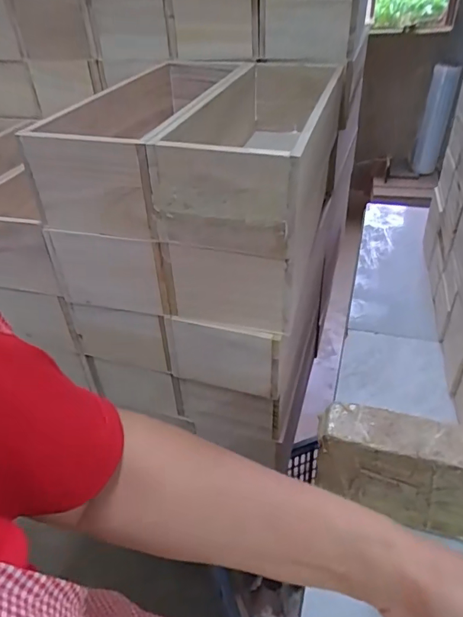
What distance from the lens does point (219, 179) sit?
1.155 ft

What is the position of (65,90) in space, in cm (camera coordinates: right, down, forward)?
(-26.4, -34.6, 71.2)

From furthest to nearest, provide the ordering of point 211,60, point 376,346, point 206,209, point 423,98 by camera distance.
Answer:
point 423,98 > point 211,60 > point 376,346 > point 206,209

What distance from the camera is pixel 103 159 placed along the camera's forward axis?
1.208 ft

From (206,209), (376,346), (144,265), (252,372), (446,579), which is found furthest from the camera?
(376,346)

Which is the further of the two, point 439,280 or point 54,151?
point 439,280

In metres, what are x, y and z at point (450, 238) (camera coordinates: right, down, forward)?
(0.297, -0.094, 0.607)

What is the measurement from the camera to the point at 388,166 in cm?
210.9

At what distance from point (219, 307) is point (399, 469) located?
0.214 meters

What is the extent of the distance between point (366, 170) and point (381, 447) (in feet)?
6.558

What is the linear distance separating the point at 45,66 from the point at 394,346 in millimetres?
653

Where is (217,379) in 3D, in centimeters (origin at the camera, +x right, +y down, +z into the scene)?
(-1.6, 8.2, 51.3)

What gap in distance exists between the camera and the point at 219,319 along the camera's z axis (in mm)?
451

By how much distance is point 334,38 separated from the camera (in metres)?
0.578

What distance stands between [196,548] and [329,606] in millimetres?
152

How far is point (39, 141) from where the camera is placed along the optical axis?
378mm

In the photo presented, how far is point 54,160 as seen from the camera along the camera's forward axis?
380 millimetres

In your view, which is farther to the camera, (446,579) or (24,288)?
(24,288)

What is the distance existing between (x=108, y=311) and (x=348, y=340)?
1.061 ft

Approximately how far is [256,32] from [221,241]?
1.453 ft

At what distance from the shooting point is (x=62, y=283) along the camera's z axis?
0.488 m

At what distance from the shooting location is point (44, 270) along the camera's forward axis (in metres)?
0.482

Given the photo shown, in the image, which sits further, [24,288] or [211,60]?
[211,60]
